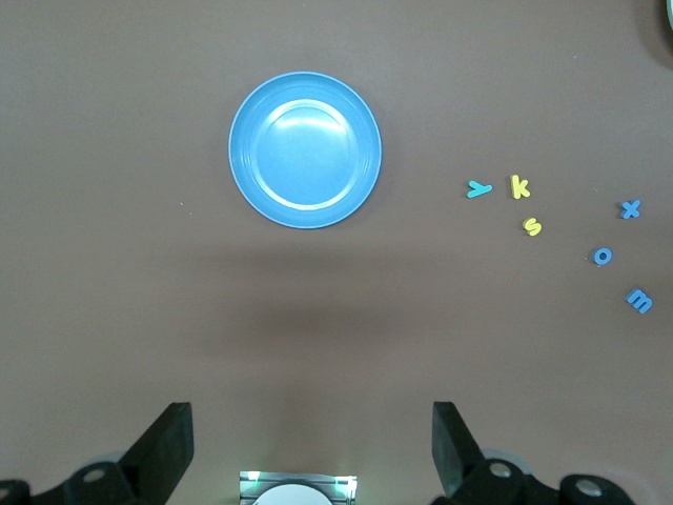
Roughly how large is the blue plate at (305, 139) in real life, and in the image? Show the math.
True size ≈ 19.8 cm
Opposite edges: (305, 72), (305, 227)
Size in the image = 227 - 72 = 155 px
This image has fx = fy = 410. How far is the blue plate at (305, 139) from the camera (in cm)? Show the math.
Distance = focal length × true size / size in the image = 410 × 19.8 / 155 = 52.4 cm
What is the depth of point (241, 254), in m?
0.584
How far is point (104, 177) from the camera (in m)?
0.554
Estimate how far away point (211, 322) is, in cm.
60.8
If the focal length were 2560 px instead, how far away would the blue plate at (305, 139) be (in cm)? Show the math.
Distance = focal length × true size / size in the image = 2560 × 19.8 / 155 = 327.0 cm
